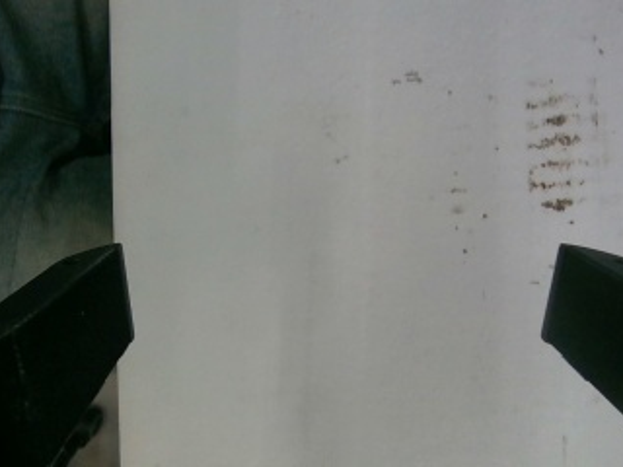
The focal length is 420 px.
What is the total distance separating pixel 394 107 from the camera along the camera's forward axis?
228 mm

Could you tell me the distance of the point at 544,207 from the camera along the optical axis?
230mm

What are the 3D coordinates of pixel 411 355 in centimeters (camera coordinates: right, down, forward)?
(5.3, 6.5, 22.7)

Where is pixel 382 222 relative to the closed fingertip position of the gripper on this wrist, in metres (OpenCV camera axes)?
(0.033, -0.012, 0.114)

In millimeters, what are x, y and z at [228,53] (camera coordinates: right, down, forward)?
(-44, -97, 225)

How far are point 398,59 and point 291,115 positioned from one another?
0.065 metres

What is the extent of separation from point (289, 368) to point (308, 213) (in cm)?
8.3

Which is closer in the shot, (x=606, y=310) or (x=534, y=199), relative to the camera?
(x=606, y=310)

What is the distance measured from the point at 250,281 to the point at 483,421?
14.5 cm

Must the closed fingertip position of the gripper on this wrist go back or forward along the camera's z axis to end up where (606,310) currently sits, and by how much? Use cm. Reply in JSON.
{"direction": "back", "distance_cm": 3.1}

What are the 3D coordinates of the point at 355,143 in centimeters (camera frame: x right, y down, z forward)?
(2.3, -4.8, 22.7)

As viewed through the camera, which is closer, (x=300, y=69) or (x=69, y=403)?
(x=69, y=403)

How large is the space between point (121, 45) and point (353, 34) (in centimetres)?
12.4

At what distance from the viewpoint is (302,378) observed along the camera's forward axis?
225 mm

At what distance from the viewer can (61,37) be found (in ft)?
1.085

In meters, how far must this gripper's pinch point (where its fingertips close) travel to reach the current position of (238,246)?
0.120

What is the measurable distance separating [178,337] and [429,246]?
0.467 feet

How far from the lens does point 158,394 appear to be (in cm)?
22.2

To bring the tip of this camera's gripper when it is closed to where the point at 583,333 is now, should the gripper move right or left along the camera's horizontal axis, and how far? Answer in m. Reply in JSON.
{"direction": "right", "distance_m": 0.050}

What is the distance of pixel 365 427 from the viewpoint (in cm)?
22.6

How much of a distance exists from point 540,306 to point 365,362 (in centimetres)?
9.9

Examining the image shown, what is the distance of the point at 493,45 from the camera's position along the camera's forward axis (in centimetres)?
23.0

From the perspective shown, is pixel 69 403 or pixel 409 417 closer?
pixel 69 403

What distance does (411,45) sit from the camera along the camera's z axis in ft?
0.749

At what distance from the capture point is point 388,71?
228 mm
